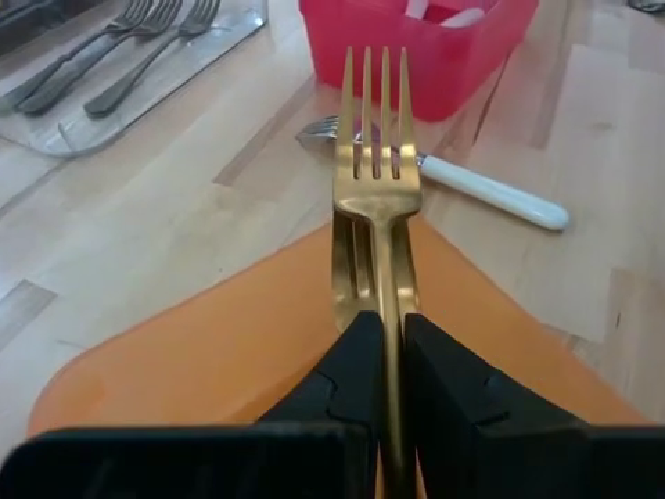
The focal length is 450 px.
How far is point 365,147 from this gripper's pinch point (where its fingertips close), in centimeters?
5.8

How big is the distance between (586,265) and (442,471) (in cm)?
18.9

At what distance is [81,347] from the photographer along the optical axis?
197 millimetres

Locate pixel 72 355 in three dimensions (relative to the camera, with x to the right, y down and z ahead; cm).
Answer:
(-11.1, 4.5, 19.5)

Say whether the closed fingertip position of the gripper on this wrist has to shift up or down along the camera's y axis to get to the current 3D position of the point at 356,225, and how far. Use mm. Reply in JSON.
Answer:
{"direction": "up", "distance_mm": 27}

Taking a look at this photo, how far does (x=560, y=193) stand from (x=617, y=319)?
0.084 metres

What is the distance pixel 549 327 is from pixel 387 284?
0.124 metres

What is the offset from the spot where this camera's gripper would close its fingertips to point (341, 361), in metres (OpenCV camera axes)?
(-0.013, -0.001, -0.031)

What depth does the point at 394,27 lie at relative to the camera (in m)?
0.257

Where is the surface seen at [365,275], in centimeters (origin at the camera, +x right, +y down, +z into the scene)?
(0.9, 0.7, 12.6)

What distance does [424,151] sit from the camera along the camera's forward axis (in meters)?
0.279

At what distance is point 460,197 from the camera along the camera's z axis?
0.825 feet

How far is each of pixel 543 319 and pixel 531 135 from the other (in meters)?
0.141

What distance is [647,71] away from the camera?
1.106 ft

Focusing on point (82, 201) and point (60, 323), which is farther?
point (82, 201)

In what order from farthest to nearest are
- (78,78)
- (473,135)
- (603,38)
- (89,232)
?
1. (603,38)
2. (78,78)
3. (473,135)
4. (89,232)

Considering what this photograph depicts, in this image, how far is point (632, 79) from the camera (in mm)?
330

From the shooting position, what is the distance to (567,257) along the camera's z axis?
0.735 ft

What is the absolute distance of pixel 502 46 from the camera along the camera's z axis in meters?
0.319

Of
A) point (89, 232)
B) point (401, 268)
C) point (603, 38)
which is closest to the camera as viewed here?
point (401, 268)

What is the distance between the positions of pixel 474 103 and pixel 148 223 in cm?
22.7

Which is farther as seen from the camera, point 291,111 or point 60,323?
point 291,111

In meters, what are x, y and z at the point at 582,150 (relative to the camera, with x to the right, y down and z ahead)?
(0.159, -0.063, 0.278)

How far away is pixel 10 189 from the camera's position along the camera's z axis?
26.0cm

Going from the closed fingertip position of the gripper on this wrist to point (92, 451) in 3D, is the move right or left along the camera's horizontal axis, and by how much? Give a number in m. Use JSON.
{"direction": "left", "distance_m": 0.033}

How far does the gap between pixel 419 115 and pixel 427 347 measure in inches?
9.49

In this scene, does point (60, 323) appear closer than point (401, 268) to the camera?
No
